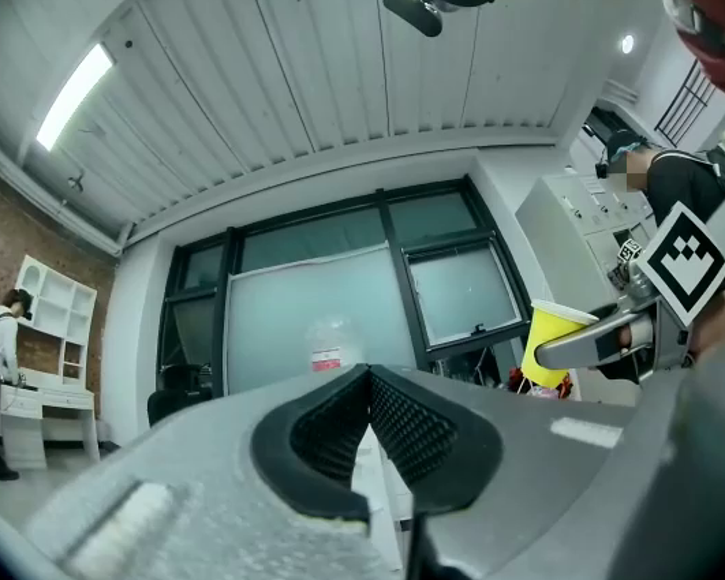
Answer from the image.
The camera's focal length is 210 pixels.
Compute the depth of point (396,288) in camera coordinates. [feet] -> 5.3 feet
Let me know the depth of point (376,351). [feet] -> 4.9 feet
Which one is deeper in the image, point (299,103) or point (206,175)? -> Point (206,175)
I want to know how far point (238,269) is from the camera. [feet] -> 6.3 feet
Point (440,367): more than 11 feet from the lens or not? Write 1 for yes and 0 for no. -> 0
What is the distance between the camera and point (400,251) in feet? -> 5.2 feet
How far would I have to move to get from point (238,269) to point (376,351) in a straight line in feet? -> 5.2 feet
